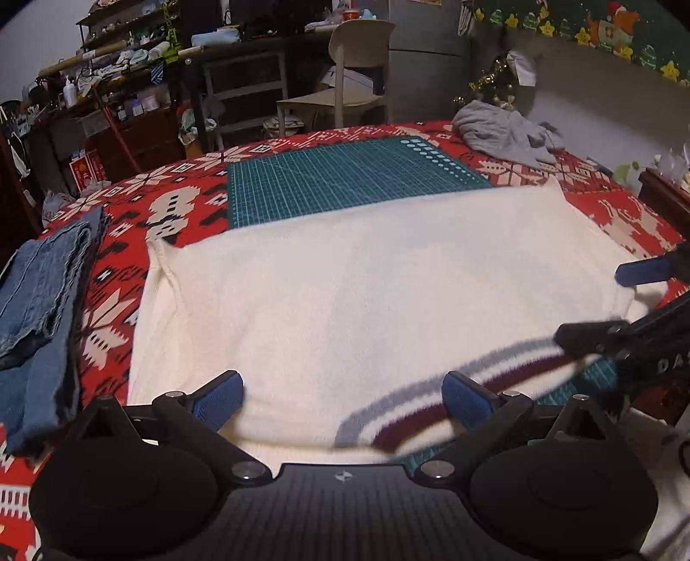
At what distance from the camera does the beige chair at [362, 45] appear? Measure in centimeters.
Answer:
The beige chair at [362, 45] has a depth from the camera of 83.7 centimeters.
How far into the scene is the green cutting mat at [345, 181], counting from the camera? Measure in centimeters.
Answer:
Seen from the camera, the green cutting mat at [345, 181] lies at a depth of 34.4 centimeters.
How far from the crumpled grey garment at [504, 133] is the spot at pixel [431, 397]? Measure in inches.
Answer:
As the crow flies, the spot at pixel [431, 397] to the crumpled grey garment at [504, 133] is 17.4 inches.
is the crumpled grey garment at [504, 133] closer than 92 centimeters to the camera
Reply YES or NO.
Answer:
YES
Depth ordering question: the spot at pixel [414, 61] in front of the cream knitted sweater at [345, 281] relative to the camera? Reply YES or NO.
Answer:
NO
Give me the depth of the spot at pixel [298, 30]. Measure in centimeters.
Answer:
The spot at pixel [298, 30] lies at roughly 118.0 centimeters from the camera.
